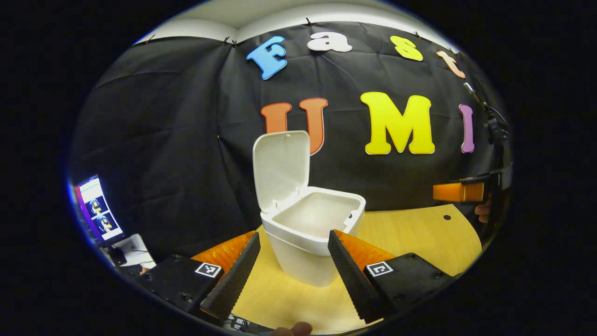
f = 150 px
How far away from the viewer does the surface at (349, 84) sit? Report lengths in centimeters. 51.8 centimeters
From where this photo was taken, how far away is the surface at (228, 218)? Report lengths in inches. 31.0 inches
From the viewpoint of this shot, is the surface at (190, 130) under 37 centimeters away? no
